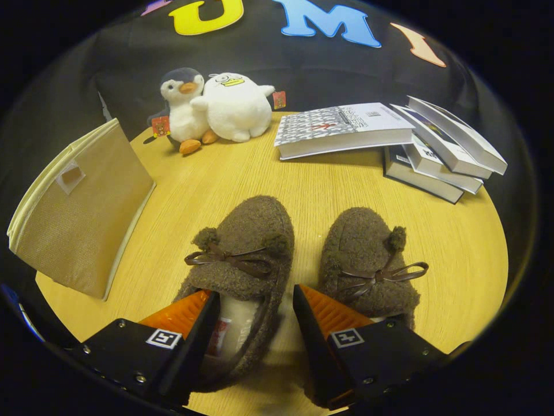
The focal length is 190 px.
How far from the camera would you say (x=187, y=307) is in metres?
0.095

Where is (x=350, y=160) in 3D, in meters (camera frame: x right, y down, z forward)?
(0.133, -0.098, 0.313)

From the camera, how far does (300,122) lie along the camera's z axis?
1.142 feet

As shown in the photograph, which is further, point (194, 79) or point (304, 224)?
point (194, 79)

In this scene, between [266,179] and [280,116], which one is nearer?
[266,179]

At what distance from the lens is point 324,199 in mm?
265

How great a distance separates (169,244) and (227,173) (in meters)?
0.171

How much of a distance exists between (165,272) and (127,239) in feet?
0.351

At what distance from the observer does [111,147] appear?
0.602ft

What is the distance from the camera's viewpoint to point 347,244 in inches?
6.00

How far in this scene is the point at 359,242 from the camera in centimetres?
14.8

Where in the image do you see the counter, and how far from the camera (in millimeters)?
(287, 185), 287 millimeters

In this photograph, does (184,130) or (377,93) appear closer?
(184,130)

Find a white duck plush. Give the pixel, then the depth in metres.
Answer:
(236,107), 0.316 metres

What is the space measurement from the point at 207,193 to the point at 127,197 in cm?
13.7

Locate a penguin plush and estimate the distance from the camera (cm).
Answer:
(184, 110), 31.0 cm

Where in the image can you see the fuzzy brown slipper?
(244,255)

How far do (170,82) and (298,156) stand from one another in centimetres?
31.4

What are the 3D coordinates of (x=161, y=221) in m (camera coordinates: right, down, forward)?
(-0.180, 0.022, 0.257)

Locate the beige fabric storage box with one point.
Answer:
[79,214]

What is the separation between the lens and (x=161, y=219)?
0.258 meters

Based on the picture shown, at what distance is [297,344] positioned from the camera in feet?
0.444
